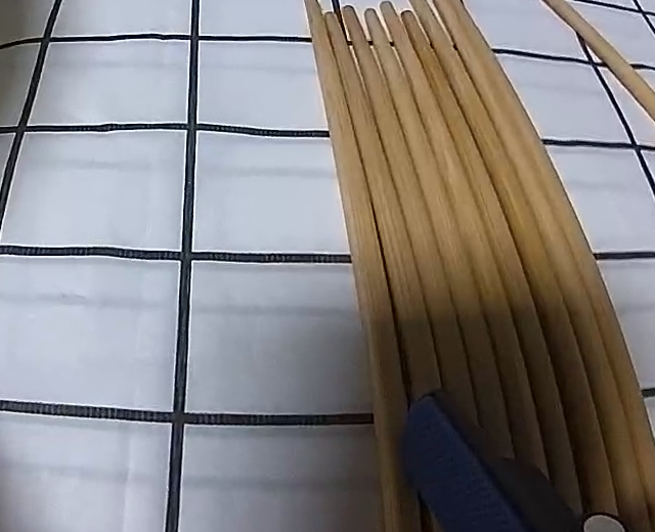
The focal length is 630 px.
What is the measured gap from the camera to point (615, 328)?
148 millimetres

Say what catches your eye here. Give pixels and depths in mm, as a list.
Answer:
- checked cloth (150, 170): 152 mm

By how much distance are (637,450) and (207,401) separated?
101mm

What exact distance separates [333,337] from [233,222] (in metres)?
0.037

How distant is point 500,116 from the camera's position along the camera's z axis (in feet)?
0.579

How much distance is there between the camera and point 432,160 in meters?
0.164

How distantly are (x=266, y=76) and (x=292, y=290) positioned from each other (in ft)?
0.226

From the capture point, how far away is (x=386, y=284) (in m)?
0.144

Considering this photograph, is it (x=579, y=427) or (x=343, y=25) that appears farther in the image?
(x=343, y=25)

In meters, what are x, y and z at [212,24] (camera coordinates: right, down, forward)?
(-0.034, -0.076, 0.184)

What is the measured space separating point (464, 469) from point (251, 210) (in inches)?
3.22

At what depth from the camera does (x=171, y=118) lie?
0.162 m

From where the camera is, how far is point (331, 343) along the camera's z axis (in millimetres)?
137

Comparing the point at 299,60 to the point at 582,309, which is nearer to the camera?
the point at 582,309

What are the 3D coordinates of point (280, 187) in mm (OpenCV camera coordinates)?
(-11, -19, 156)

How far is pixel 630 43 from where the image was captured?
8.51 inches

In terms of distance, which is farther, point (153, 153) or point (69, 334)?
point (153, 153)

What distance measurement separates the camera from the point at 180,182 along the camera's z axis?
5.97 inches
